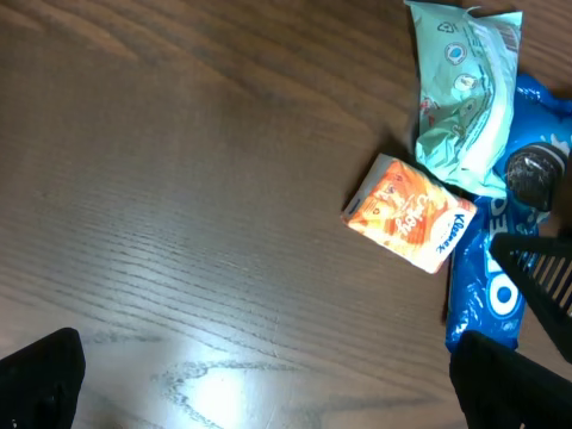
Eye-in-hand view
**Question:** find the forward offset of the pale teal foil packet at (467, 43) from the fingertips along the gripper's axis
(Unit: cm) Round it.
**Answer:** 18

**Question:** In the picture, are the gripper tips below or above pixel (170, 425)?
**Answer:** Above.

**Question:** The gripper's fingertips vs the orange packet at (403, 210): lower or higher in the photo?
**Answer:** Lower.

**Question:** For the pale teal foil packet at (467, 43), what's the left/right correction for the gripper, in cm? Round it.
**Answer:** right by 12

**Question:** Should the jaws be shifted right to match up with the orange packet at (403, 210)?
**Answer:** Yes.

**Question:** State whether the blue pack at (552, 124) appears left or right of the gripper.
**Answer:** right

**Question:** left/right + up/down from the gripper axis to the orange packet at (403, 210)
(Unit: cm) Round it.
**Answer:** right by 9, down by 3

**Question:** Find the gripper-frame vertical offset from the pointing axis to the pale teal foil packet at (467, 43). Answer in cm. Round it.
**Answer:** up by 6

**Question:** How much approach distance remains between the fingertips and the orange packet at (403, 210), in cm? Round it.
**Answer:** 15

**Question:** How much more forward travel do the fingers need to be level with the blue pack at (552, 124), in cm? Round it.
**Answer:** 17

